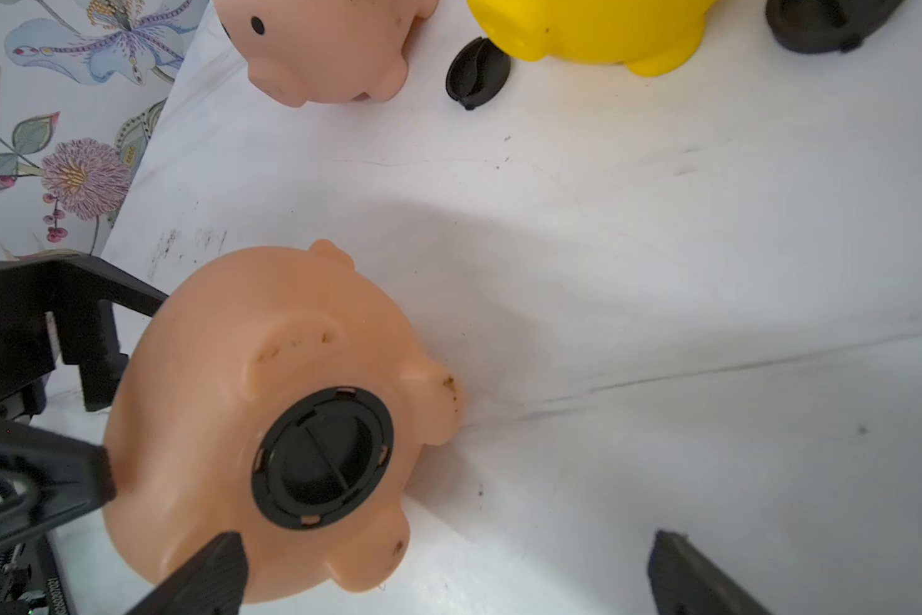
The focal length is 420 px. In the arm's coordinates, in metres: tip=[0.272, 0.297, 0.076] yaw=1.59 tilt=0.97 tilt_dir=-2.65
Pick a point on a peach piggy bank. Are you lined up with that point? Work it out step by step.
Peach piggy bank: at (284, 398)
Going straight down, the gripper lands at: (546, 539)
Offset right in the image ≈ -0.033 m
Offset up in the image ≈ 0.035 m
Image right, in the arm's axes = (cos(yaw), sin(yaw)) = (cos(1.59), sin(1.59)) = (-0.019, 1.000)
Image up, in the arm's axes = (-sin(yaw), cos(yaw)) = (-1.000, -0.019)
Move = offset right × image right + offset up × image up = -0.033 × (-0.019, 1.000) + 0.035 × (-1.000, -0.019) = (-0.034, -0.034) m
New position = tip + move = (0.272, 0.297) + (-0.034, -0.034) = (0.238, 0.263) m
Distance to move = √((-0.034)² + (-0.034)²) = 0.048 m
Lined up (within 0.02 m)? 0.048 ≥ 0.02, so no
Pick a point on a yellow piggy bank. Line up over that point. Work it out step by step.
Yellow piggy bank: at (609, 12)
Going straight down, the gripper lands at: (546, 539)
Offset right in the image ≈ 0.052 m
Offset up in the image ≈ 0.139 m
Image right, in the arm's axes = (cos(yaw), sin(yaw)) = (cos(1.59), sin(1.59)) = (-0.019, 1.000)
Image up, in the arm's axes = (-sin(yaw), cos(yaw)) = (-1.000, -0.019)
Move = offset right × image right + offset up × image up = 0.052 × (-0.019, 1.000) + 0.139 × (-1.000, -0.019) = (-0.140, 0.049) m
New position = tip + move = (0.272, 0.297) + (-0.140, 0.049) = (0.132, 0.346) m
Distance to move = √((-0.140)² + 0.049²) = 0.148 m
Lined up already (within 0.02 m)? 0.148 ≥ 0.02, so no
